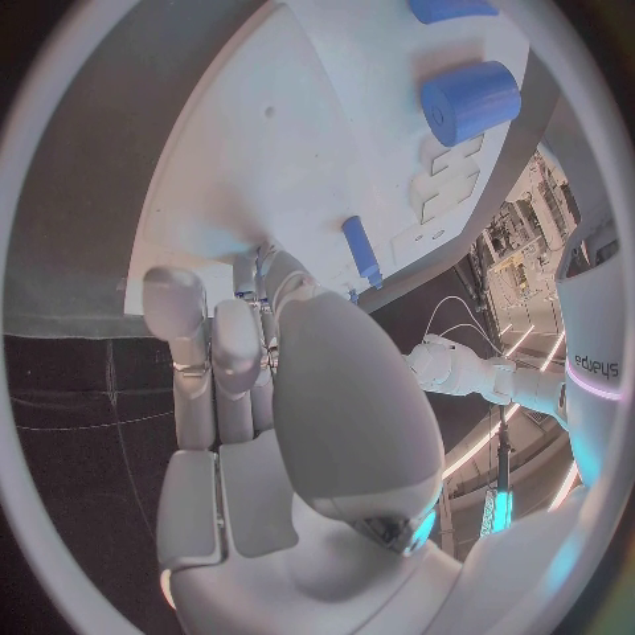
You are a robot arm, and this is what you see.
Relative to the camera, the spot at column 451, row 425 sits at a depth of 91.8 centimeters.
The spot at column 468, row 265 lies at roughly 61.3 centimeters from the camera.
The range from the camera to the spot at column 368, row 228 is 17.6 centimeters.
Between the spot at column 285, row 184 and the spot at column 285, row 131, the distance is 3.0 centimeters.
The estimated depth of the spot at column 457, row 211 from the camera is 18.9 centimeters.
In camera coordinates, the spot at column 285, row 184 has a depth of 10.0 centimeters.
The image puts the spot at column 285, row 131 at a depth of 7.1 centimeters.
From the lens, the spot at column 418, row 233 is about 20.8 centimeters away.
